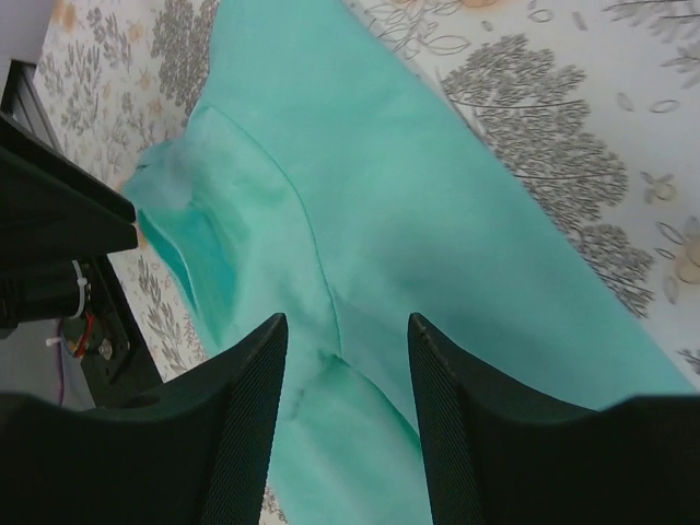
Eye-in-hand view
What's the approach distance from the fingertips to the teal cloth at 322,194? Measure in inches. 3.5
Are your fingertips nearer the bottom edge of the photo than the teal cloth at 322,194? yes
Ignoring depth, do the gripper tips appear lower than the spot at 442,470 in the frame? no
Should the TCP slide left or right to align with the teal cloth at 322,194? left
